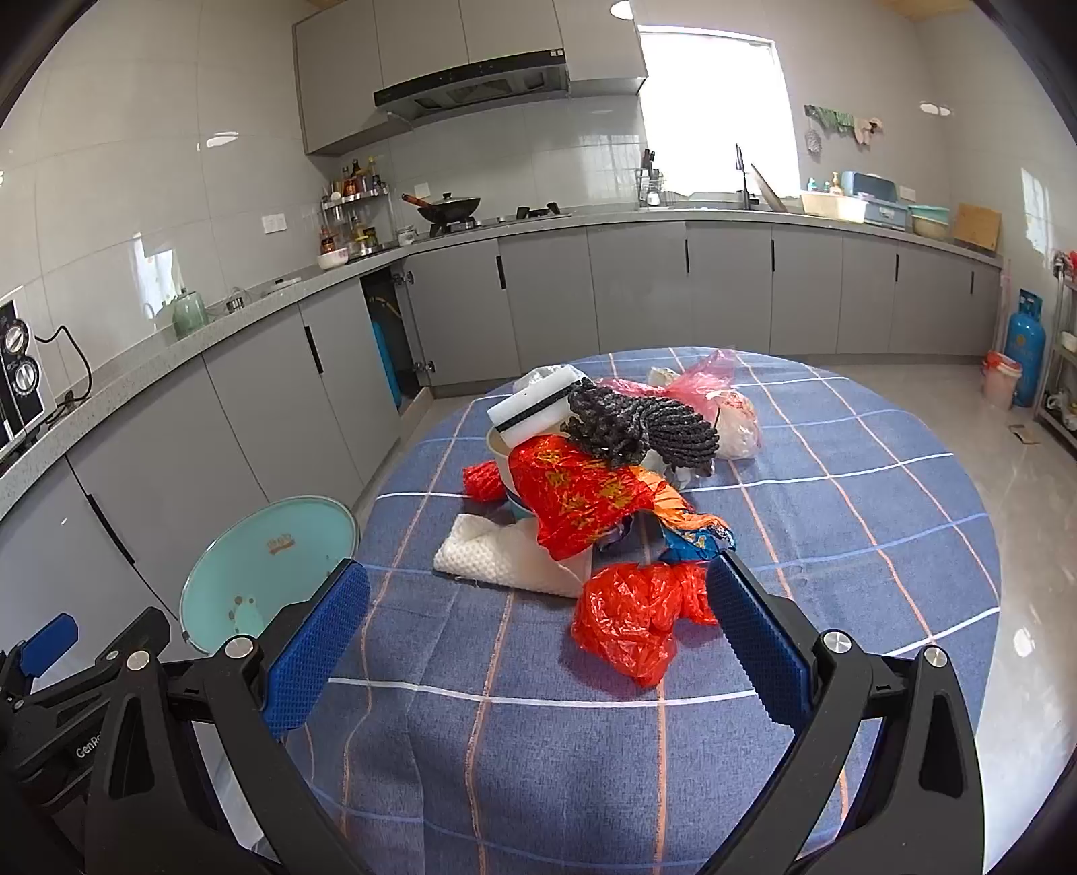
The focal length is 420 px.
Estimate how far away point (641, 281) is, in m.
1.653
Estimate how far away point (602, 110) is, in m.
1.671
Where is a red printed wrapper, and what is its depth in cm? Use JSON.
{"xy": [579, 495], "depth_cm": 22.1}
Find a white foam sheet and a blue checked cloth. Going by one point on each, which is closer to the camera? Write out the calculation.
White foam sheet: pixel (499, 556), depth ≈ 26.0 cm
Blue checked cloth: pixel (842, 539), depth ≈ 23.6 cm
Compare the depths: 23.6 < 26.0
Closer: blue checked cloth
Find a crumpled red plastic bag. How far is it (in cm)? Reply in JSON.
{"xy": [633, 620], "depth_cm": 18.2}
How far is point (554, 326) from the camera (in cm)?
180.4
